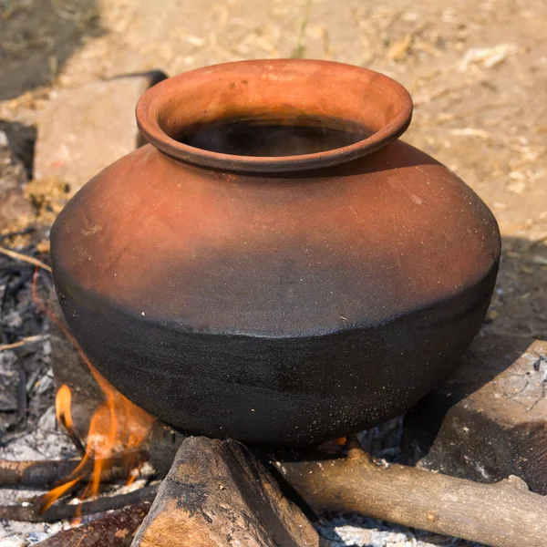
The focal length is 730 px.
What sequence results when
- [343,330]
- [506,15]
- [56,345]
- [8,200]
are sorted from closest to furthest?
1. [343,330]
2. [56,345]
3. [8,200]
4. [506,15]

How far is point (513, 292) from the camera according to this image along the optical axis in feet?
11.9

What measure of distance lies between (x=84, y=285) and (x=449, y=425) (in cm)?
129

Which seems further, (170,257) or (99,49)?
(99,49)

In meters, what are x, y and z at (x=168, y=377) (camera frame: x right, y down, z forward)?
(-0.27, 0.27, 1.86)

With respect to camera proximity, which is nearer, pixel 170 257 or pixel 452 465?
pixel 170 257

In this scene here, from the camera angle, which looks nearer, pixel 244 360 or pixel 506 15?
pixel 244 360

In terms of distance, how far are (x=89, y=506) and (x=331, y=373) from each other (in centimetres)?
107

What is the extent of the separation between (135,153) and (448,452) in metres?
1.44

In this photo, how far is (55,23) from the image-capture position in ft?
22.7

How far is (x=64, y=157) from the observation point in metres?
4.52

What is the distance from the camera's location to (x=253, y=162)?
5.79ft

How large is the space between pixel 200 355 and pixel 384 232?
1.86ft

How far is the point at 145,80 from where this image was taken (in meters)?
4.48

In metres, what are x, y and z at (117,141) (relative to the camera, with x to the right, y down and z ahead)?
(-0.94, -0.79, 4.36)

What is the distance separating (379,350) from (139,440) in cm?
121

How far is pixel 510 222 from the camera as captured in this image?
4.19 metres

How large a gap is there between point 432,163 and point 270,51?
14.0ft

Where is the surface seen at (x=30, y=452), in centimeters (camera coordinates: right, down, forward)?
(-89, 66, 267)

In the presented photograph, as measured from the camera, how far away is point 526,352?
8.17ft

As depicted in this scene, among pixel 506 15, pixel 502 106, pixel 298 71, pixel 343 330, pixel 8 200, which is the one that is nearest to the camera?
pixel 343 330

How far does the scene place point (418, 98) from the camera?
5457 millimetres

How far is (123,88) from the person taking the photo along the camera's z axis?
14.7ft
